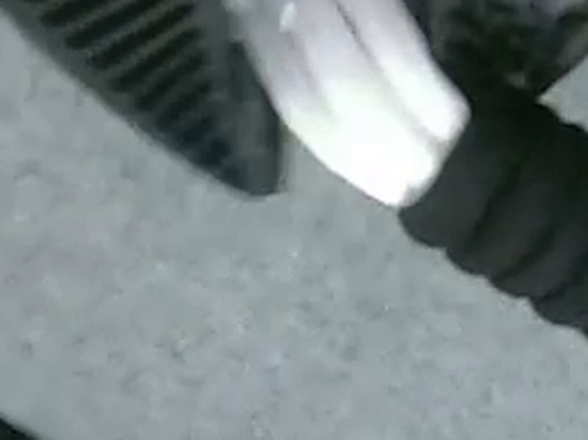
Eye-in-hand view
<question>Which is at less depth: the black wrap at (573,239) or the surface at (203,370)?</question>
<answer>black wrap at (573,239)</answer>
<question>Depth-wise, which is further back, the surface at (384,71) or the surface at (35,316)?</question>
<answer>surface at (35,316)</answer>
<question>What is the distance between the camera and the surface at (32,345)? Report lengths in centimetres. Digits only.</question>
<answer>42.4</answer>
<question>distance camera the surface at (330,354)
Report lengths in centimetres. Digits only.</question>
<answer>36.5</answer>
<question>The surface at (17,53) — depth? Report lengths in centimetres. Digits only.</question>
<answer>35.5</answer>
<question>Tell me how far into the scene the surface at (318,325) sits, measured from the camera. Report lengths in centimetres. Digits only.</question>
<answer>36.1</answer>
